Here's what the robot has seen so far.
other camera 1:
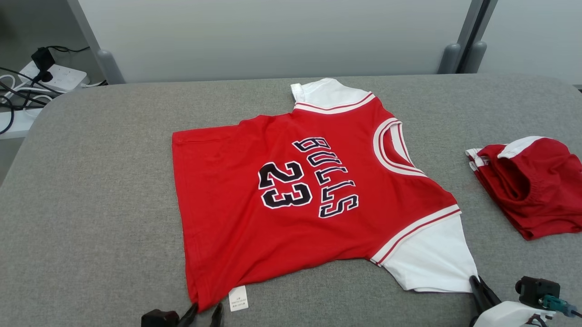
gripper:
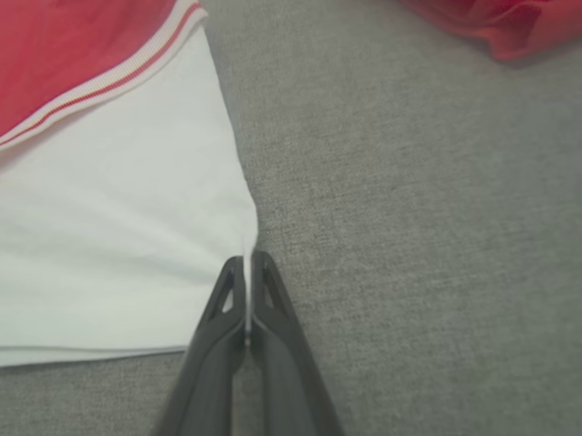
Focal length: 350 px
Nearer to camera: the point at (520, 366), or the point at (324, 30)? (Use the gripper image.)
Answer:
The point at (520, 366).
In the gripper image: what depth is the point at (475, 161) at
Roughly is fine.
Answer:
0.11 metres.
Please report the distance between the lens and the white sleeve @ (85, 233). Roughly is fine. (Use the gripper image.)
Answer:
0.11 metres.
